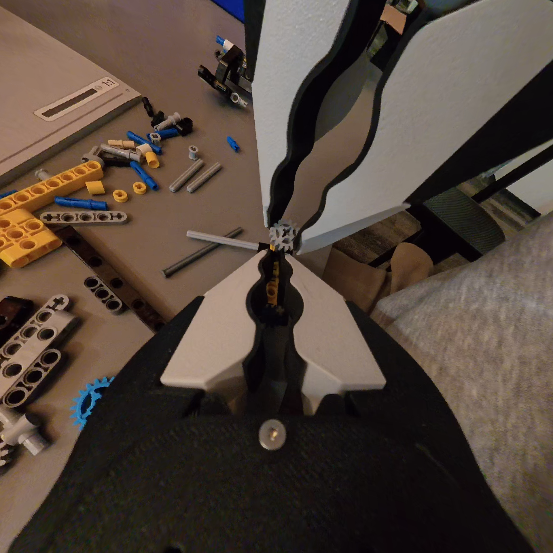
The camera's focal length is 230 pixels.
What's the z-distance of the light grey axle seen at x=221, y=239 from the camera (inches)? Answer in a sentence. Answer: The light grey axle seen at x=221, y=239 is at a depth of 6.1 in.
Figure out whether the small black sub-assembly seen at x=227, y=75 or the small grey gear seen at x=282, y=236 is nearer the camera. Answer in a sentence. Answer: Between the small grey gear seen at x=282, y=236 and the small black sub-assembly seen at x=227, y=75, the one more in the foreground is the small grey gear.
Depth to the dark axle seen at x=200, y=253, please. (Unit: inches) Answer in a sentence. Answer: The camera is separated from the dark axle seen at x=200, y=253 by 5.9 in.
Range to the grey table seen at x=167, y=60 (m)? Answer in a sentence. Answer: The grey table seen at x=167, y=60 has a depth from the camera of 0.221 m.
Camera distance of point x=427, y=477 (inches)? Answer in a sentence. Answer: The range from the camera to point x=427, y=477 is 1.7 in.
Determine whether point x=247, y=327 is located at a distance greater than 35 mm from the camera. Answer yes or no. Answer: Yes.
